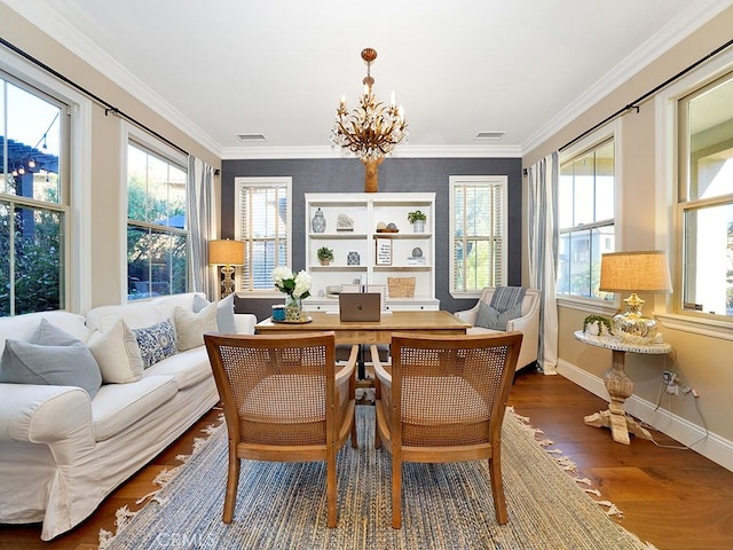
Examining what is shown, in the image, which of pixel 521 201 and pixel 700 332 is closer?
pixel 700 332

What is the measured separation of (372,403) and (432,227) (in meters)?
2.55

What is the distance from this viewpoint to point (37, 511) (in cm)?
153

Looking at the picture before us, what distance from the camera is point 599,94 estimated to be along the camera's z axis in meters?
3.12

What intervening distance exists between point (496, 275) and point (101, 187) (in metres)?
4.42

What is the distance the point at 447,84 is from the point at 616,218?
6.15 ft

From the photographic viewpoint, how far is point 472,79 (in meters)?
2.97

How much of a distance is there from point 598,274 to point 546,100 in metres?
1.77

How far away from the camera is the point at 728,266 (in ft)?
6.97

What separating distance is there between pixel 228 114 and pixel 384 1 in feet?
7.21

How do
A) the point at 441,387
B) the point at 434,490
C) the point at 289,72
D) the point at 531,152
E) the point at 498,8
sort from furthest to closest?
1. the point at 531,152
2. the point at 289,72
3. the point at 498,8
4. the point at 434,490
5. the point at 441,387

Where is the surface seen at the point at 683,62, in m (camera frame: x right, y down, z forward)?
(2.12, -1.42, 2.31)

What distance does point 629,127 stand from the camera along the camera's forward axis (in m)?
2.82

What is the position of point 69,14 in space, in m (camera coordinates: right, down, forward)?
(-1.91, -1.68, 2.22)

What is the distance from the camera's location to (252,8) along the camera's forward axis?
85.4 inches

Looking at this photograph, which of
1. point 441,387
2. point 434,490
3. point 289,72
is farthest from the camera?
point 289,72

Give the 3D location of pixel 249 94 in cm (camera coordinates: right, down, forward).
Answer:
(-110, -169, 323)

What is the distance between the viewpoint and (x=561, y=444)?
2.32 meters

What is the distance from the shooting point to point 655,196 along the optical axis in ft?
8.34

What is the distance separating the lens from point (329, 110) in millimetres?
3545

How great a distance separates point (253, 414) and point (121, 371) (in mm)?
1144

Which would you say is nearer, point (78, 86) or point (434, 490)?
point (434, 490)
